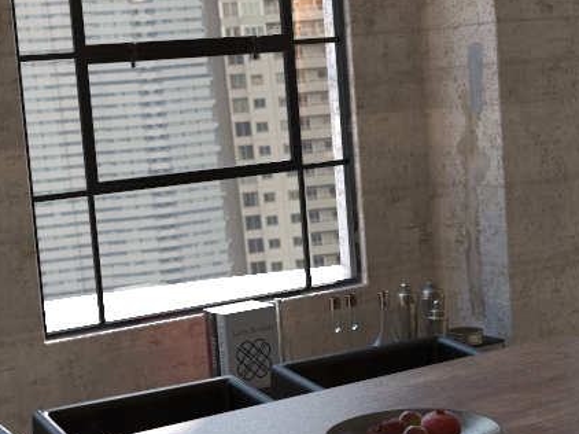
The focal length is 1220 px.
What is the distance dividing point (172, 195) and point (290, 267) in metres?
0.77

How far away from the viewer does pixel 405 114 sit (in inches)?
252

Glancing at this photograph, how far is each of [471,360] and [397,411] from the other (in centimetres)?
76

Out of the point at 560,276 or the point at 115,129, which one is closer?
the point at 115,129

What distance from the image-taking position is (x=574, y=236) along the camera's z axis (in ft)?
20.7

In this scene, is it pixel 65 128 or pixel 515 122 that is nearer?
pixel 65 128

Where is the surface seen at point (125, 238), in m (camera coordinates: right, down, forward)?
(-0.77, 0.10, 5.65)

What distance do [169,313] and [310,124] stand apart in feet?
4.01

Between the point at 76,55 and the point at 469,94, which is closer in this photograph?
the point at 76,55

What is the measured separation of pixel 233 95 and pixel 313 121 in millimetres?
481

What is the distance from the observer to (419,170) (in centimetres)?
648

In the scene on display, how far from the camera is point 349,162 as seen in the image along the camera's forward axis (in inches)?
248

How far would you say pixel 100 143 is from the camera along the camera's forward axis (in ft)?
18.3

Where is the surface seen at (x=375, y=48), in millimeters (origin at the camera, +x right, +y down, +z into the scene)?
(438, -862, 6285)

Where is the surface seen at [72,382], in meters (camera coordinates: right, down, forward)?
(-0.99, 0.75, 5.47)

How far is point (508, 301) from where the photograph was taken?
6.12 metres

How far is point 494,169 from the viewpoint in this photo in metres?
6.09

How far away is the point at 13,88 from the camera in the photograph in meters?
5.25

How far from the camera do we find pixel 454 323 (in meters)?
6.49

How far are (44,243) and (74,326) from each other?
1.34 ft

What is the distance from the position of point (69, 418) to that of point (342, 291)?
8.76 feet
